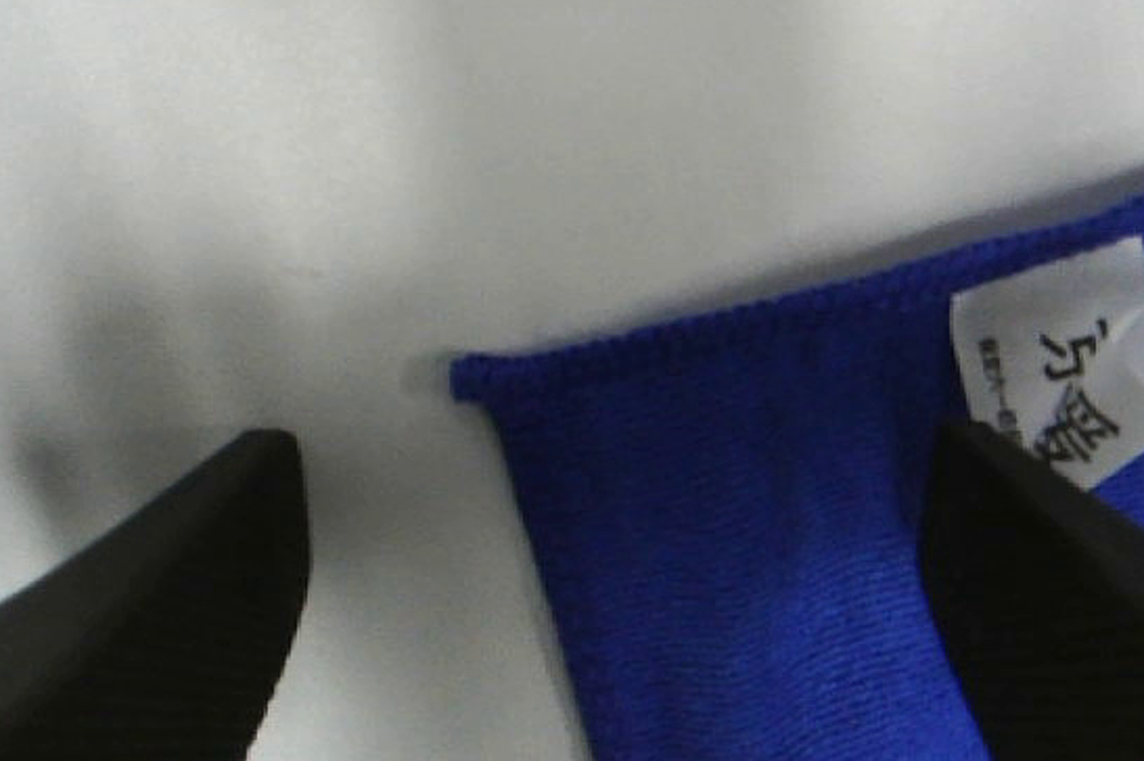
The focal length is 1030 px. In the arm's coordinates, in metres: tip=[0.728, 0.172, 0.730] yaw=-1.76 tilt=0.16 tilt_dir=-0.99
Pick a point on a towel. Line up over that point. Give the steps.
Towel: at (785, 529)
Where the gripper would land: (610, 501)
Offset right in the image ≈ 0.020 m
Offset up in the image ≈ -0.002 m
Image right, in the arm's axes = (cos(yaw), sin(yaw)) = (cos(-1.76), sin(-1.76)) = (-0.188, -0.982)
Image up, in the arm's axes = (-sin(yaw), cos(yaw)) = (0.982, -0.188)
Move = offset right × image right + offset up × image up = 0.020 × (-0.188, -0.982) + (-0.002) × (0.982, -0.188) = (-0.006, -0.019) m
Target = tip + move = (0.728, 0.172) + (-0.006, -0.019) = (0.722, 0.153) m
Distance to move = √((-0.006)² + (-0.019)²) = 0.01992 m
Lined up already (within 0.02 m)? 0.01992 < 0.02, so yes
